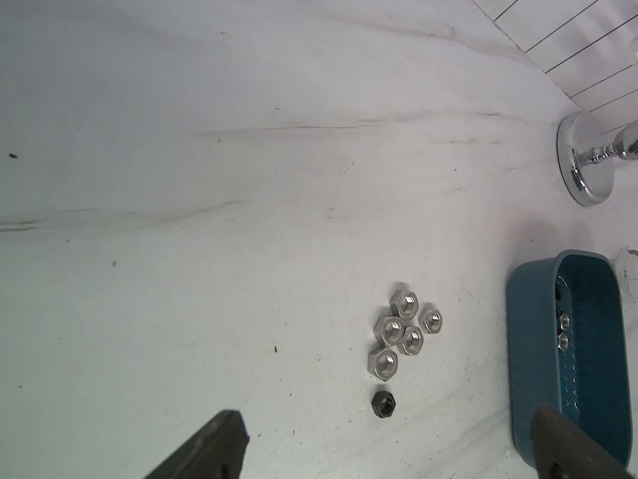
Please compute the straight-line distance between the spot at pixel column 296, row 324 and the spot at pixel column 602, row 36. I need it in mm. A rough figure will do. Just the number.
540
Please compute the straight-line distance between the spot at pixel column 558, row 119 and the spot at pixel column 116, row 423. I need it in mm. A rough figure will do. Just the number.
624
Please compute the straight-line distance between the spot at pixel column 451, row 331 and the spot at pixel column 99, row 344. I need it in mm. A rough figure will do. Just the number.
286
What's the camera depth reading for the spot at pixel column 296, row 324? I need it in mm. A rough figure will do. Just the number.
242
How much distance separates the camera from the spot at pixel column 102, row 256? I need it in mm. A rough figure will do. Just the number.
205
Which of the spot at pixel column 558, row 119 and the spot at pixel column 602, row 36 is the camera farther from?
spot at pixel column 558, row 119
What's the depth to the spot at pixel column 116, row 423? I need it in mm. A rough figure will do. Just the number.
197
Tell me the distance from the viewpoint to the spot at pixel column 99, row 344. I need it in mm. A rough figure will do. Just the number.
199
